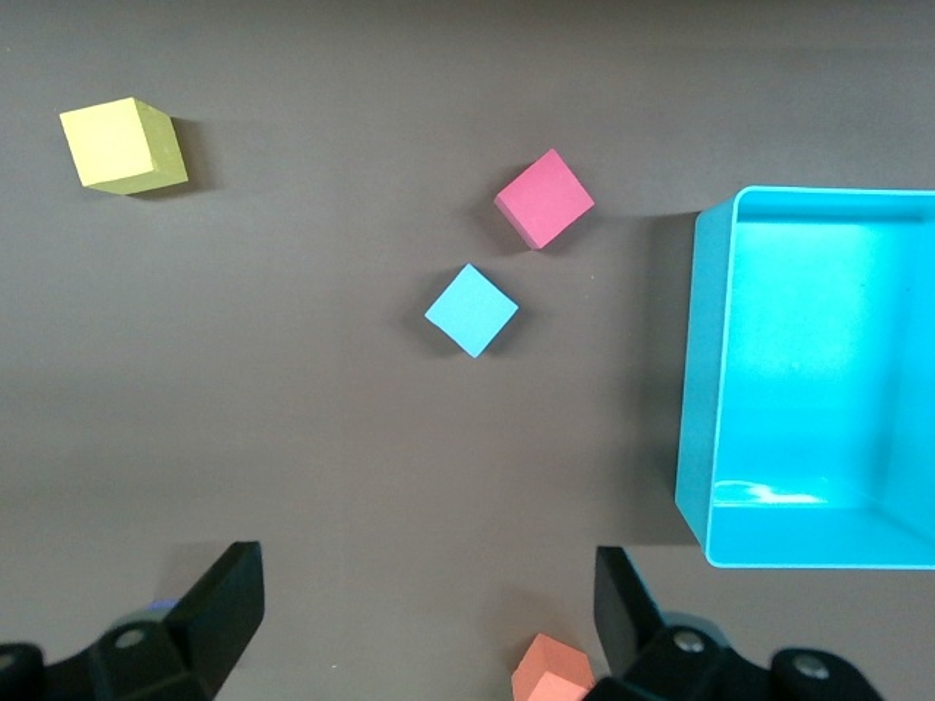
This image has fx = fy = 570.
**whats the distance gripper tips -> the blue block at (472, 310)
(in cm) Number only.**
33.9

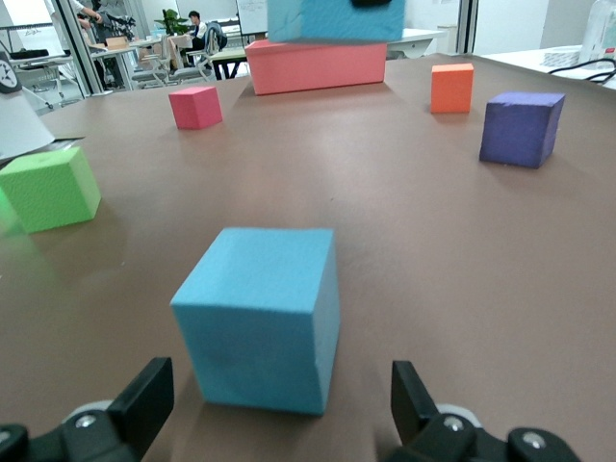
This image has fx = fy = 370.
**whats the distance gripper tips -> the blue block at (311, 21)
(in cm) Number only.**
17.1

